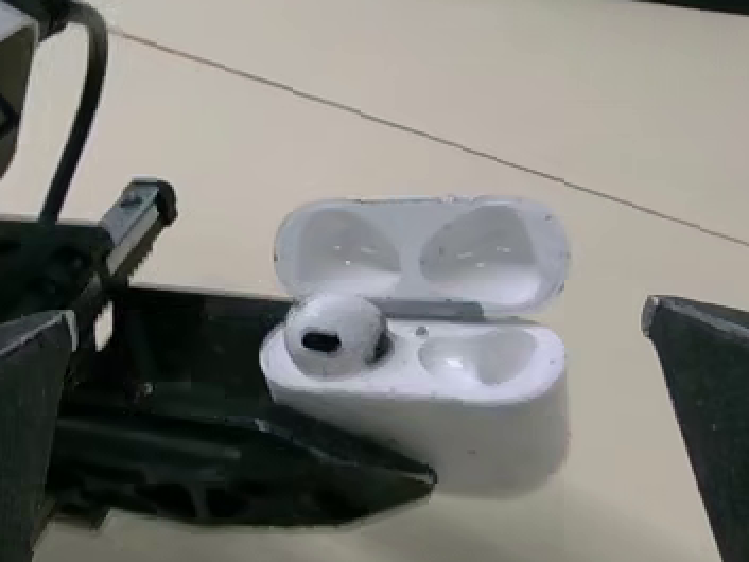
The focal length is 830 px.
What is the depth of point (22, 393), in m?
0.085
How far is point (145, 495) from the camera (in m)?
0.150
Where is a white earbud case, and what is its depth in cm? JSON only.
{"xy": [465, 393], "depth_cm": 12.6}
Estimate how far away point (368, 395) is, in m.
0.130
